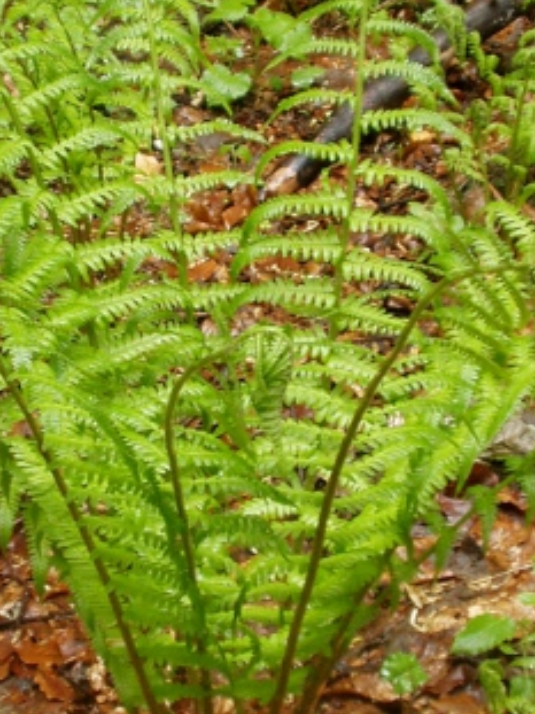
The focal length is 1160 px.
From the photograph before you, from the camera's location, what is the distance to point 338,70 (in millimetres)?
4296

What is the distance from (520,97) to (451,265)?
142 cm

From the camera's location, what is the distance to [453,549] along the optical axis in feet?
9.36

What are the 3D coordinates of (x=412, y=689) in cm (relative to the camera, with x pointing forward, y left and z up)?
(242, -30, -70)

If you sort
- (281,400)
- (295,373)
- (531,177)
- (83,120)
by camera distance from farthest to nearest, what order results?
(531,177) > (83,120) > (295,373) > (281,400)

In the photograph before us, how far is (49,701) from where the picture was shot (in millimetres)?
2603

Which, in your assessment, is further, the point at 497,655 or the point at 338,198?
the point at 497,655

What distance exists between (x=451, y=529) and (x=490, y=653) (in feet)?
3.02

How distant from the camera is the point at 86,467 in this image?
170cm

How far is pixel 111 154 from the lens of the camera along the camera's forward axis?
3.21 m

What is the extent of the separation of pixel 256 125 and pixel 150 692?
2.72 m

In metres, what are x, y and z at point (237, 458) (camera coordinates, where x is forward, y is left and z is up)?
(1.77, 0.05, -0.16)

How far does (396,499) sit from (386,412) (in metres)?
0.16

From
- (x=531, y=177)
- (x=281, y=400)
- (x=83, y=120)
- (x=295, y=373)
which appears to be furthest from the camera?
(x=531, y=177)

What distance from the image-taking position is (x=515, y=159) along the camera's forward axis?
347 cm

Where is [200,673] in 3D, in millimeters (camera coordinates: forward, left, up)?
(1944, 113, -537)

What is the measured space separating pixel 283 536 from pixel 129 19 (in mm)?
1244

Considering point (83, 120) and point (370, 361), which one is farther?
point (83, 120)

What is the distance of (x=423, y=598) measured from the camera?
108 inches

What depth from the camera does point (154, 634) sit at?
6.25 ft

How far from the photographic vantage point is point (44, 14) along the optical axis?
2.77m

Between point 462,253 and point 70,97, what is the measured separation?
98 cm

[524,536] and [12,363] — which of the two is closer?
[12,363]
